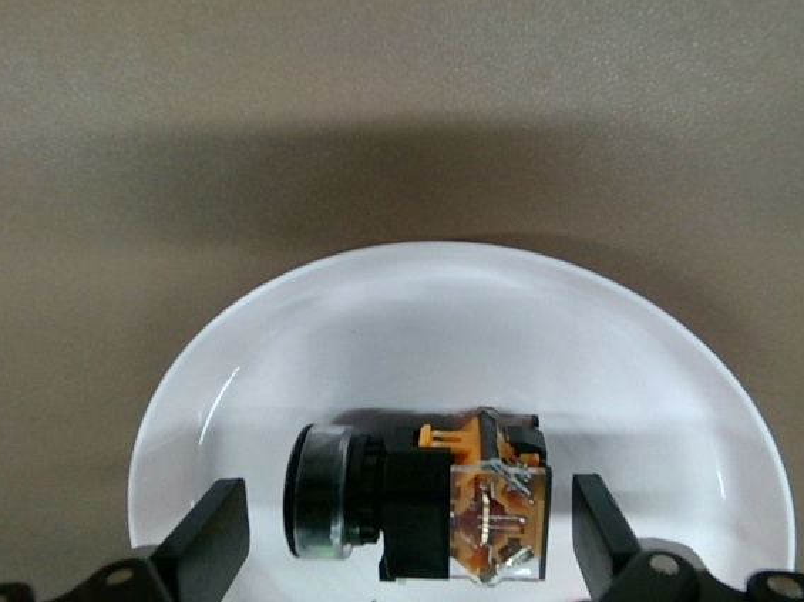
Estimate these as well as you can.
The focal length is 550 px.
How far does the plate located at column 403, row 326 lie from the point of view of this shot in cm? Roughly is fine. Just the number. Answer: 15
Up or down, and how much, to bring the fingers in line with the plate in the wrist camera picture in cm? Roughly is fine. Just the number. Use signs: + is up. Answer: 5
